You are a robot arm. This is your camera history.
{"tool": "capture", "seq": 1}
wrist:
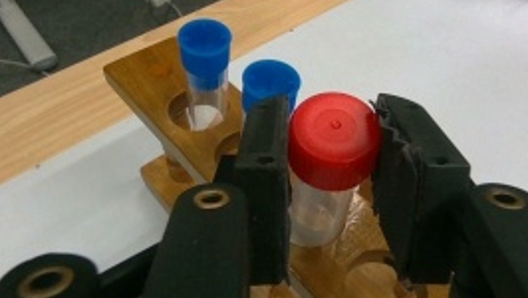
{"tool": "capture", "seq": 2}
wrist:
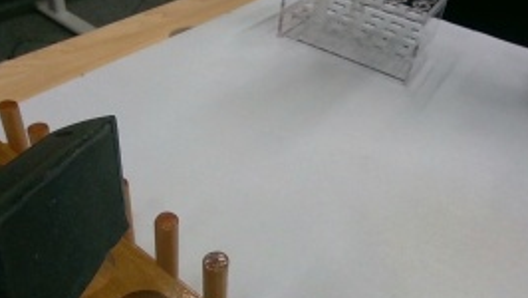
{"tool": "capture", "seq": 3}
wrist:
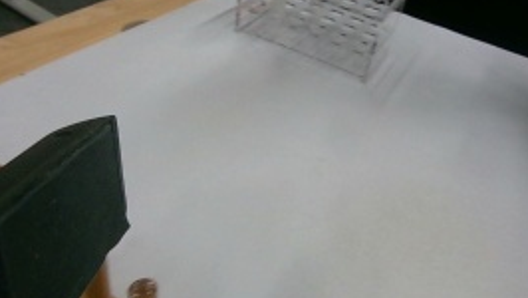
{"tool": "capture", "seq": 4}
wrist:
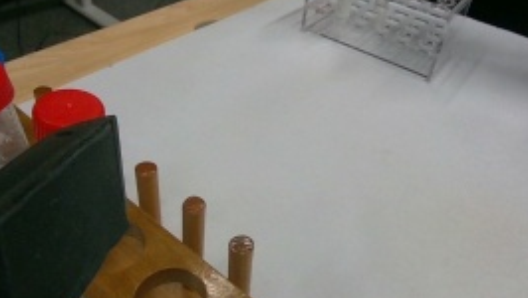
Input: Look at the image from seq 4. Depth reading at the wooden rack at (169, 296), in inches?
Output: 5.9
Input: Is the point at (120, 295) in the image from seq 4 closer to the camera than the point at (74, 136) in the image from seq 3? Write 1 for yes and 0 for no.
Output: 0
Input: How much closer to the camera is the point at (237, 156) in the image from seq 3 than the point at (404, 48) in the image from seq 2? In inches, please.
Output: 3.2
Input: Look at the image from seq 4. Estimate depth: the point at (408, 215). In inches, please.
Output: 11.4
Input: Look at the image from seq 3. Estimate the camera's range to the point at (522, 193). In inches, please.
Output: 13.0
